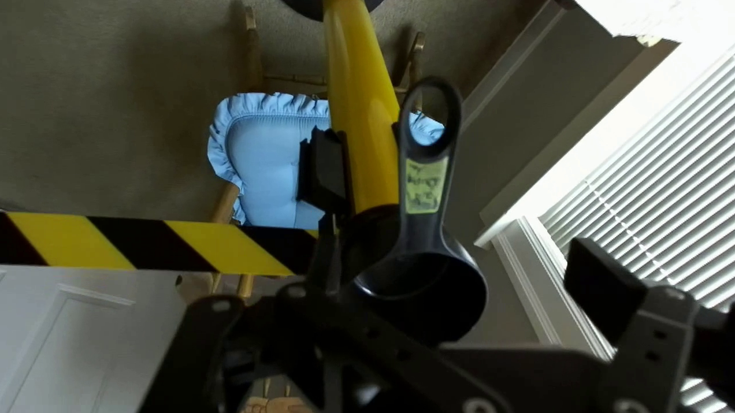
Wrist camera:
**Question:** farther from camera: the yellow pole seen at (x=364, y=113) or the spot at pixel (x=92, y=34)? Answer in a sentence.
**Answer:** Of the yellow pole seen at (x=364, y=113) and the spot at pixel (x=92, y=34), the one with the larger depth is the spot at pixel (x=92, y=34).

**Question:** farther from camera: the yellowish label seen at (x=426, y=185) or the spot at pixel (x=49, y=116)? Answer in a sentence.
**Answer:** Of the yellowish label seen at (x=426, y=185) and the spot at pixel (x=49, y=116), the one with the larger depth is the spot at pixel (x=49, y=116).

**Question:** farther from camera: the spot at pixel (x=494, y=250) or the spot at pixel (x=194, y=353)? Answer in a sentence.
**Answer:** Of the spot at pixel (x=494, y=250) and the spot at pixel (x=194, y=353), the one with the larger depth is the spot at pixel (x=494, y=250).

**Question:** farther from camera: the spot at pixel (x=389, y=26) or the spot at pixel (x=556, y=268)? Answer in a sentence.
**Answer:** Of the spot at pixel (x=389, y=26) and the spot at pixel (x=556, y=268), the one with the larger depth is the spot at pixel (x=389, y=26).

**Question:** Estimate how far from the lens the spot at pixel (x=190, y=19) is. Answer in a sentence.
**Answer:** The spot at pixel (x=190, y=19) lies at roughly 109.2 cm from the camera.

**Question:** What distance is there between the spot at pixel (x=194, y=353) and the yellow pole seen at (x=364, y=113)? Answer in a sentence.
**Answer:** The estimated distance from the yellow pole seen at (x=364, y=113) to the spot at pixel (x=194, y=353) is 24.5 cm.

